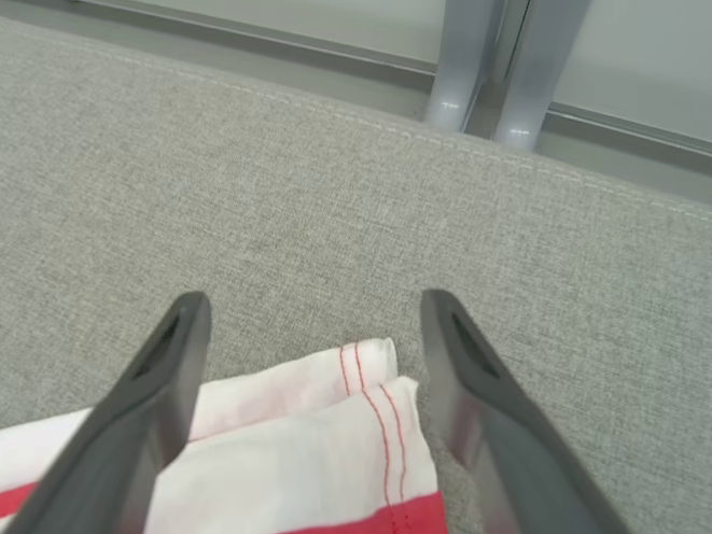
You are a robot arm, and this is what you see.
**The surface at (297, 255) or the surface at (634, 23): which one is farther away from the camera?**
The surface at (634, 23)

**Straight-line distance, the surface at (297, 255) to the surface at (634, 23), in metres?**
Approx. 0.351 meters

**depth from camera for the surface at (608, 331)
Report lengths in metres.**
Approx. 0.194 meters

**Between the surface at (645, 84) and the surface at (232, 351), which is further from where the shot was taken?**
The surface at (645, 84)

